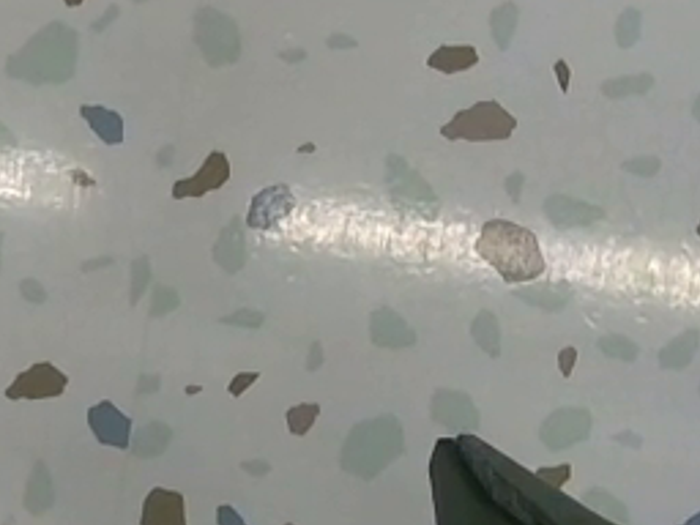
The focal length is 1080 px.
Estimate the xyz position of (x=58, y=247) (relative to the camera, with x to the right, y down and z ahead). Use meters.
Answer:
(-0.089, -0.005, 0.322)

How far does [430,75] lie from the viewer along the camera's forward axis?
0.33m

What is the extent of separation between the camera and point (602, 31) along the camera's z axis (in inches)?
12.85

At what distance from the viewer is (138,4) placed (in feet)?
1.07

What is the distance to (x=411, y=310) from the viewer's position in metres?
0.32

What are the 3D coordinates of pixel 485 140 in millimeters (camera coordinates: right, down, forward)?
(38, -35, 325)

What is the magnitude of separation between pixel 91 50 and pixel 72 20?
0.01m

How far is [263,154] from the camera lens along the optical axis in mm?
324

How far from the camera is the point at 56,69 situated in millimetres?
325

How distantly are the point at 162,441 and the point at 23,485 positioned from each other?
0.05 metres

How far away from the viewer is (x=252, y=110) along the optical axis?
1.066 feet

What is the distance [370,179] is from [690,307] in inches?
3.89

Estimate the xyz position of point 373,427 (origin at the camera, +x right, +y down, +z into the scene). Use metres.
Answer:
(0.006, 0.049, 0.321)

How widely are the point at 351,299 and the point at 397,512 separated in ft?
0.21

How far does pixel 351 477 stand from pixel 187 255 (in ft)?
0.27

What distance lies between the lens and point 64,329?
0.32m

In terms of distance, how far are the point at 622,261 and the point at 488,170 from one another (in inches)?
1.82

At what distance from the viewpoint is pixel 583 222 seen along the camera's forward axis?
324 millimetres
